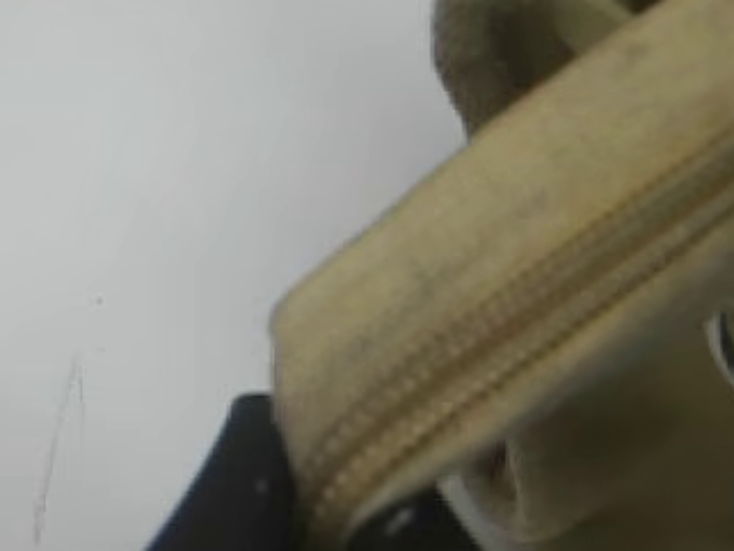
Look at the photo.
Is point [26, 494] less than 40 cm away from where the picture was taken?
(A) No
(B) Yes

(B)

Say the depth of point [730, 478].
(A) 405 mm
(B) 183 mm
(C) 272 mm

(C)

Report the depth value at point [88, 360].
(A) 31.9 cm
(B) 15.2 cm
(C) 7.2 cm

(A)

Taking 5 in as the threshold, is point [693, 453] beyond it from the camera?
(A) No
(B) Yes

(B)

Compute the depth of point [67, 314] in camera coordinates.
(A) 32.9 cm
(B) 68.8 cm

(A)

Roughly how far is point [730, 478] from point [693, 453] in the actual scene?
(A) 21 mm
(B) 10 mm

(B)

